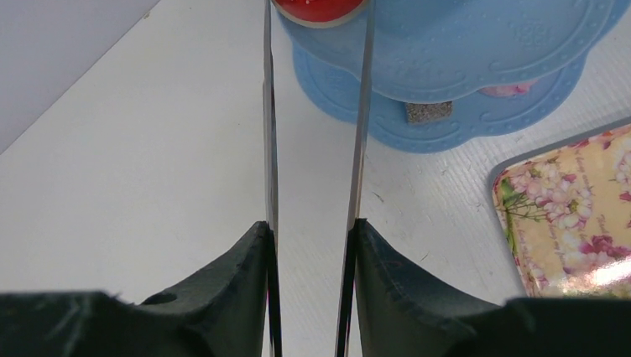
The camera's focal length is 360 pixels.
Guess how far pixel (520, 311) is from the lens. Roughly is fine. Tell me briefly.
Maybe 3cm.

How far off is pixel (319, 205) from pixel (609, 288)? Roughly is fine. Tell me briefly.
About 25cm.

What is the distance between pixel (65, 28) and pixel (471, 245), measured point to point? Roughly is fine. Tell me briefly.
I get 43cm.

How far away does pixel (240, 111) sit from the point where this was shot? Roughly is fine. Tell me briefly.
Pixel (240, 111) sits about 36cm away.

What's the distance to pixel (471, 245) from the camera position? Roughly is fine. Tell me briefly.
About 31cm.

How far is pixel (609, 288) from me, looking through this camera? Roughly is fine. Tell me briefly.
About 28cm.

Find the distance between pixel (321, 162) and the camera. Roughly is fine. Tell me briefly.
Somewhere near 34cm.

